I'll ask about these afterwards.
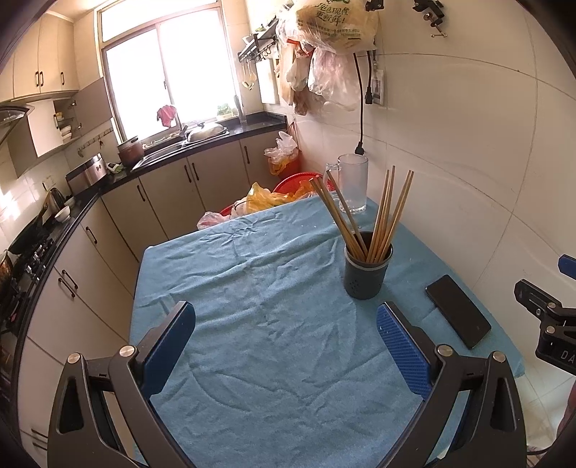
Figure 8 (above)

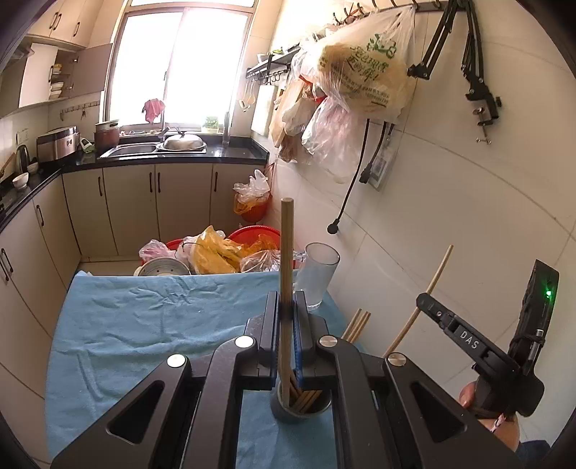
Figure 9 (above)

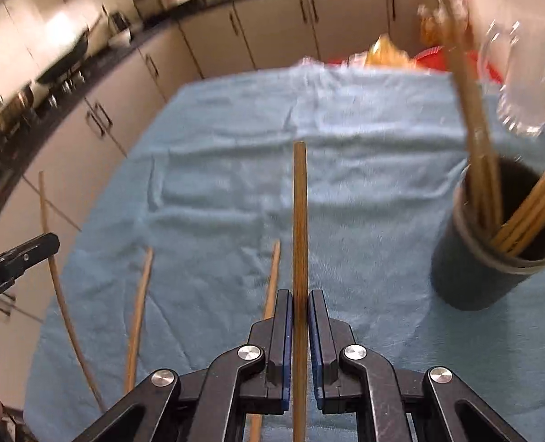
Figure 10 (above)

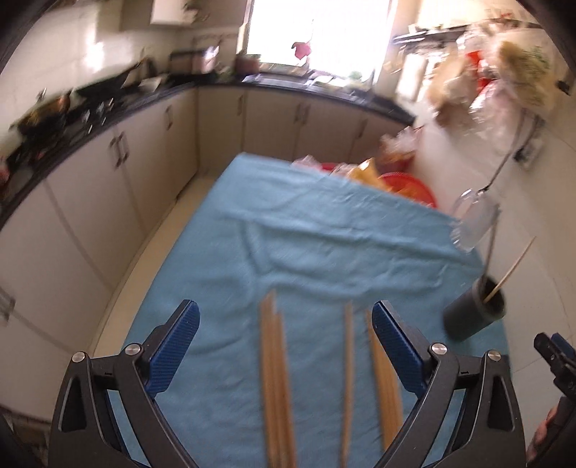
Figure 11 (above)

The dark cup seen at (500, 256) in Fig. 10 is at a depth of 10.9 cm.
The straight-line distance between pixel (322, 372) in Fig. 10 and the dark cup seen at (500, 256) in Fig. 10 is 11.4 cm.
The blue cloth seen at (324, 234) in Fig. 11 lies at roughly 38.8 cm from the camera.
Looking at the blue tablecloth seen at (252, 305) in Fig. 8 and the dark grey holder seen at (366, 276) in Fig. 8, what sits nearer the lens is the dark grey holder.
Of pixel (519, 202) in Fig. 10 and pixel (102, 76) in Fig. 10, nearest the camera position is pixel (519, 202) in Fig. 10.
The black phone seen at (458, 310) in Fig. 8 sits 30.9 cm from the camera.
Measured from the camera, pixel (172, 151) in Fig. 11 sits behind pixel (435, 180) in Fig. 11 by 29.7 cm.
